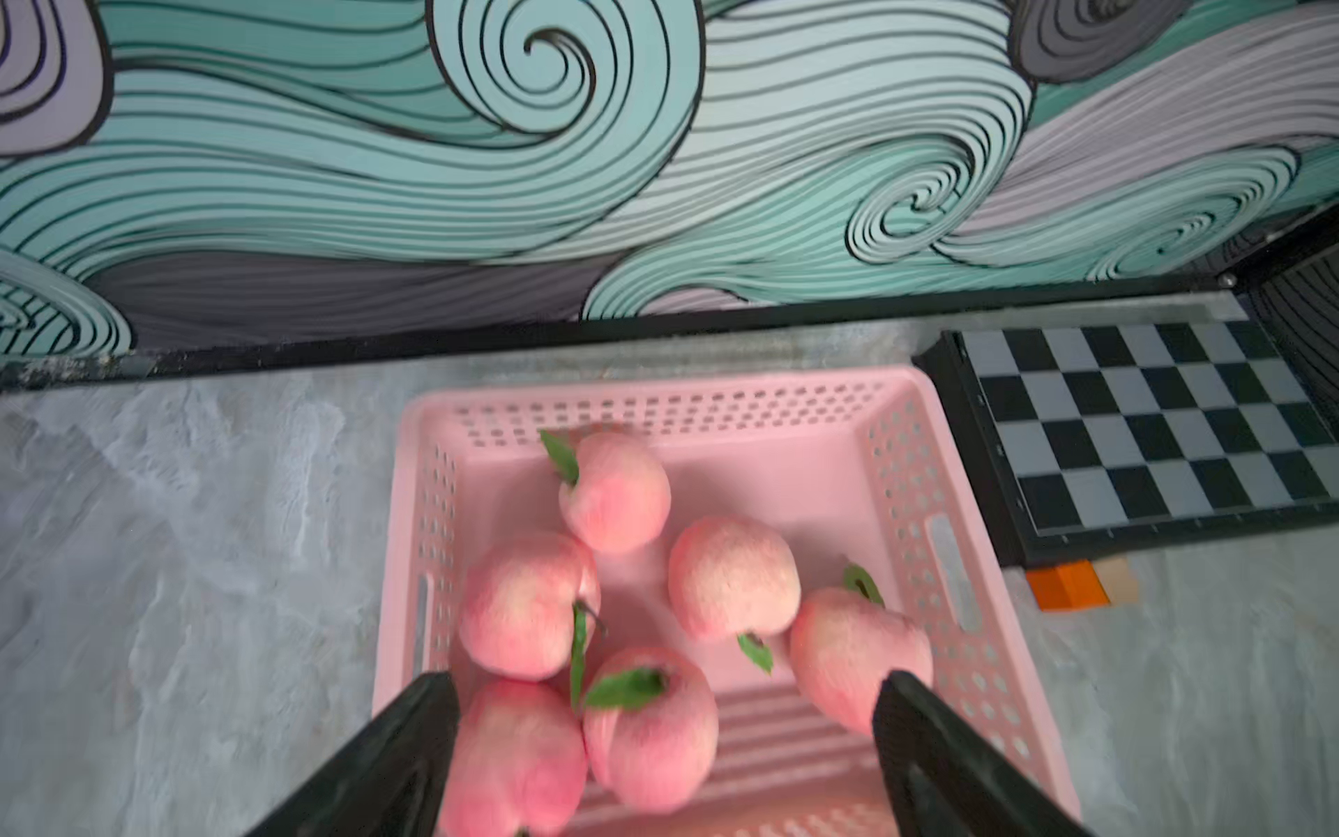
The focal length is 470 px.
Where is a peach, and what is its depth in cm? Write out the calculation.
Position in the image: (653, 745)
Opposite edges: (584, 730), (717, 730)
Apparent size = 717 - 584 = 133 px
True size ≈ 7.1 cm
Distance from the camera = focal length · true size / apparent size = 470 · 7.1 / 133 = 25.1 cm
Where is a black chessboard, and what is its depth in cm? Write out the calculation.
Position in the image: (1151, 434)
Opposite edges: (1116, 326), (1150, 544)
Apparent size = √((1150 - 1116)² + (544 - 326)²) = 221 px
True size ≈ 18.3 cm
Distance from the camera = focal length · true size / apparent size = 470 · 18.3 / 221 = 38.9 cm
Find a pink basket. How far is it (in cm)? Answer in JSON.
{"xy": [816, 451], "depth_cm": 38.9}
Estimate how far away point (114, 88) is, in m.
0.239
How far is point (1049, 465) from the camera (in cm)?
35.7
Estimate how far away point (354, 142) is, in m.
0.277
